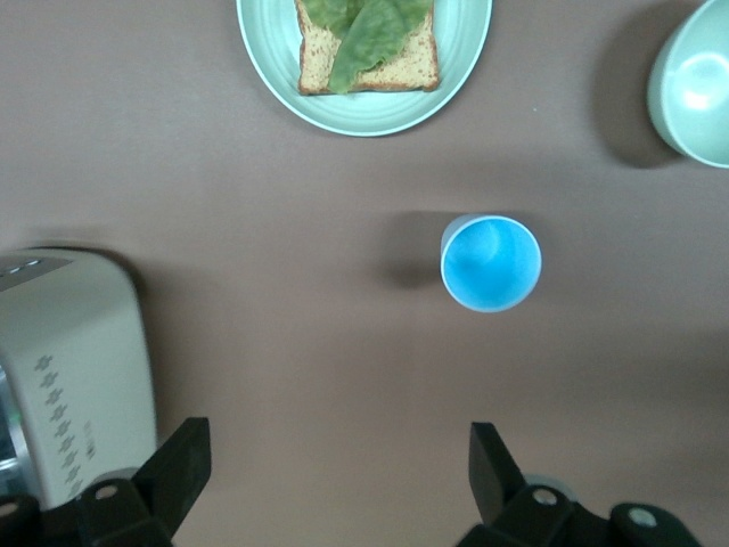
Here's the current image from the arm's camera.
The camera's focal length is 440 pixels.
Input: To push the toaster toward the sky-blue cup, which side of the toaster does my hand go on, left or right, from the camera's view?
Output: Left.
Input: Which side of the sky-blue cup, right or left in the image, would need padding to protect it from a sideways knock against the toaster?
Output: Left.
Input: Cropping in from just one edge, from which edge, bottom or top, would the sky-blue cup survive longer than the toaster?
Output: Bottom.
